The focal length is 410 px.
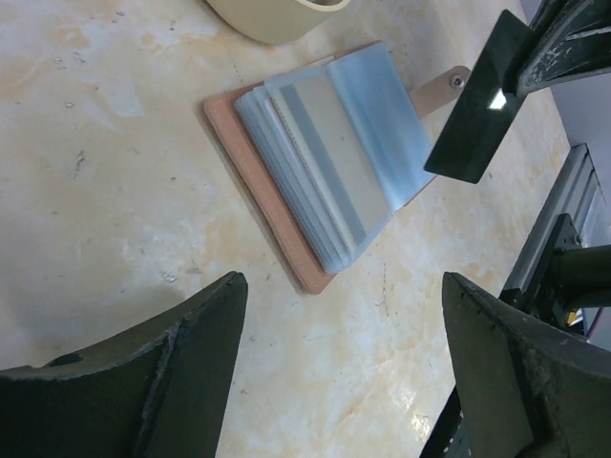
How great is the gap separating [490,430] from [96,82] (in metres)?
0.17

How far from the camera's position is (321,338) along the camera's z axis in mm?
211

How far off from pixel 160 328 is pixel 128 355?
17mm

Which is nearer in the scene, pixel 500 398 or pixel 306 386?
pixel 500 398

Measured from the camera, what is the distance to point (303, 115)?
20.1 centimetres

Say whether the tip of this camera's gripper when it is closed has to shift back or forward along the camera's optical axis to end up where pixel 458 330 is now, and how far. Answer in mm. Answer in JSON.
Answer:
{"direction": "back", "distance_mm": 24}

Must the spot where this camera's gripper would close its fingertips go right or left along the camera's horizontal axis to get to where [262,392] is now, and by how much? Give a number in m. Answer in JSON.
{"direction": "left", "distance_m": 0.033}

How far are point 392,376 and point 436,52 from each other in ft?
0.87

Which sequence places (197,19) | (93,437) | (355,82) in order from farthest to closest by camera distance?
(355,82), (197,19), (93,437)

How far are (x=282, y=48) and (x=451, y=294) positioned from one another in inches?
6.39

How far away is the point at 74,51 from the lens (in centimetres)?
15.8

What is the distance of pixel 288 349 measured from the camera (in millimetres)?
197

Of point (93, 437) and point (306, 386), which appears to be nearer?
point (93, 437)

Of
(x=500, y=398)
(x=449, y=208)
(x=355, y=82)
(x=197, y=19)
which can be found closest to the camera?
(x=500, y=398)

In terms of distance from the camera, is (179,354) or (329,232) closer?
(179,354)

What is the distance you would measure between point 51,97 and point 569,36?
238 millimetres

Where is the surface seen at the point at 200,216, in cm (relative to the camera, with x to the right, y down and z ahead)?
(-4.4, -0.5, 18.0)

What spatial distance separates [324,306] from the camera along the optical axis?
0.21 metres

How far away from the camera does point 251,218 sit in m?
0.20

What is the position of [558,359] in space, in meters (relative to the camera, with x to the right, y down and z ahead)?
(0.046, 0.024, 0.070)

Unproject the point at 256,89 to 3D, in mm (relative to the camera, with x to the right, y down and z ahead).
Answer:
(-22, -62, 186)

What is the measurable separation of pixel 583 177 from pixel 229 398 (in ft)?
2.03

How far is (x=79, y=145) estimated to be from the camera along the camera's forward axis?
0.15 m

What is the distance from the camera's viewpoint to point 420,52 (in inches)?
12.72

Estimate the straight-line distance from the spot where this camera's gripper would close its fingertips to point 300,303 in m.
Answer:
0.06

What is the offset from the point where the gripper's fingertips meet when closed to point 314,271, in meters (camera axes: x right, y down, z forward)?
(-0.009, 0.002, 0.058)

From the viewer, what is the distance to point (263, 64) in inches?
8.48
